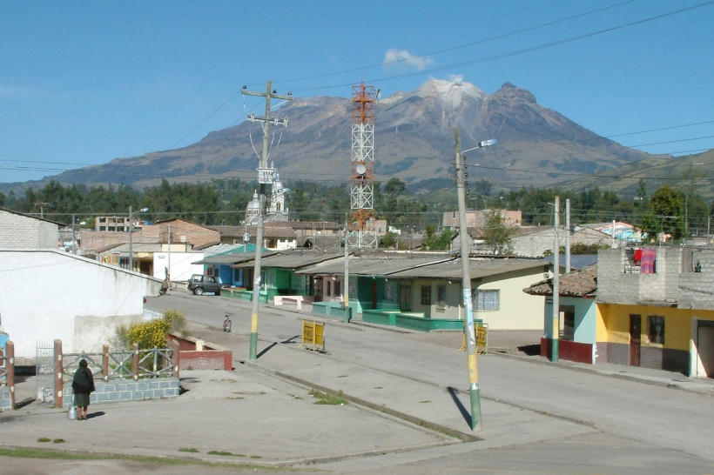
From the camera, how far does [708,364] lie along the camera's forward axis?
23703 mm

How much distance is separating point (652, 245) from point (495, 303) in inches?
602

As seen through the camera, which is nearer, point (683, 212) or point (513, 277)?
point (513, 277)

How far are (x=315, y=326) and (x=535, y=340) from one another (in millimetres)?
12005

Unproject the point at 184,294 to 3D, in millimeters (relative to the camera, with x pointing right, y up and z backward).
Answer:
(-15544, -5129, -68812)

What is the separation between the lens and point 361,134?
74875mm

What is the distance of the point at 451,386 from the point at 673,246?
29.1 ft

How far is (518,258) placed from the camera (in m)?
46.5

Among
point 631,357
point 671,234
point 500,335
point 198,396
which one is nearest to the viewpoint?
point 198,396

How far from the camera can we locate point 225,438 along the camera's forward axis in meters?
15.9

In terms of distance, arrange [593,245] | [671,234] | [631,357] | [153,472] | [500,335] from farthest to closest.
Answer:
1. [593,245]
2. [671,234]
3. [500,335]
4. [631,357]
5. [153,472]

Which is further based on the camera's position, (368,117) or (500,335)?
(368,117)

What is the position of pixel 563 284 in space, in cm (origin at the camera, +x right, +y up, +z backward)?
(797, -183, -2950)

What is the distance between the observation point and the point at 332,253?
6488 cm

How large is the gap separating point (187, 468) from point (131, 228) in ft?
152

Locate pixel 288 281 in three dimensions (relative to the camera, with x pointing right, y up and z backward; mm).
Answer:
(-5812, -3739, -65062)

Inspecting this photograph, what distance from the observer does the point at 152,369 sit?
21172 mm

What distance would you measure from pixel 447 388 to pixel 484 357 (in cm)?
849

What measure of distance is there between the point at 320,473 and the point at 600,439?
603cm

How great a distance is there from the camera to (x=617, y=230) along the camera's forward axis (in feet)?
252

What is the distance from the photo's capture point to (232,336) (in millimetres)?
36625

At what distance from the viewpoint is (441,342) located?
35375mm

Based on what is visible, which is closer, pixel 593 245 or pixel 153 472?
pixel 153 472
